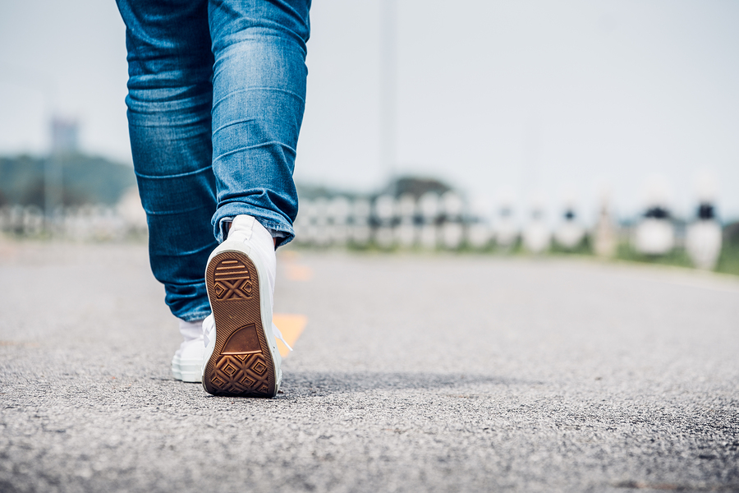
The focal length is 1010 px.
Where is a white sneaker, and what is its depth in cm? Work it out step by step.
Location: (241, 314)
Edges: (240, 394), (243, 215)
Apparent span = sqrt((243 - 240)^2 + (394 - 215)^2) = 179 px
Real span ≈ 24.0 cm
Depth = focal length * real span / apparent span = 1010 * 24.0 / 179 = 135.4 cm
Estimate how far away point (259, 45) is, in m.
1.421
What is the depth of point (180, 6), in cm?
152.6
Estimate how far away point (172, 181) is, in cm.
157.5
